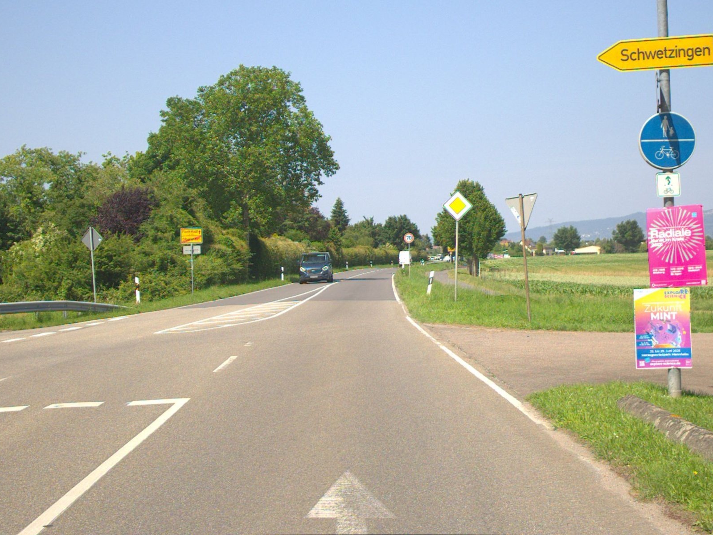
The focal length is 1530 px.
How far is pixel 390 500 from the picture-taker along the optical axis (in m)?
9.21

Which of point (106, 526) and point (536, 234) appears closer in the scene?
point (106, 526)

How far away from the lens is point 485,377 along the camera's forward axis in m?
18.2

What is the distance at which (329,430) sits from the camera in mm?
12952

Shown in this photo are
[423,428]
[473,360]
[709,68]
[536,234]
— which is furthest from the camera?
[536,234]

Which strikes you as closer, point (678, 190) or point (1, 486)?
point (1, 486)

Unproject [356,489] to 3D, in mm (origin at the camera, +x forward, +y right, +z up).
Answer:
(9712, 1, -1403)

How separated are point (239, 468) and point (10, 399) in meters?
7.09

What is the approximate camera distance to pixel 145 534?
831 centimetres

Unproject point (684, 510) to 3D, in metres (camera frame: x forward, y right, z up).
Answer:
(8.65, 1.86, -1.37)

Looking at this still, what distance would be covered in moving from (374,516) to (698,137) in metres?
8.70

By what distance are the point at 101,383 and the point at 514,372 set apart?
5.08 metres

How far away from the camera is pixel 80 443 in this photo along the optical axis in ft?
40.8

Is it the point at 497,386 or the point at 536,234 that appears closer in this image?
the point at 497,386

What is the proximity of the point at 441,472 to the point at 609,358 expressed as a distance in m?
11.6

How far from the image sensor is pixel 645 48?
1612cm

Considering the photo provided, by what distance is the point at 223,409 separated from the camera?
14953 mm

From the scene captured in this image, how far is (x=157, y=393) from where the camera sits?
1683 centimetres

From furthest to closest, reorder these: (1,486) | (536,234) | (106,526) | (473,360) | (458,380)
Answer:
1. (536,234)
2. (473,360)
3. (458,380)
4. (1,486)
5. (106,526)

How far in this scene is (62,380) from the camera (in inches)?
767

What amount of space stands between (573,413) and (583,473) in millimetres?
2847

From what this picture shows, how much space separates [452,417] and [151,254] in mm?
62946

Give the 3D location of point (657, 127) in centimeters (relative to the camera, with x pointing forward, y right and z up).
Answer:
(1595, 315, 146)
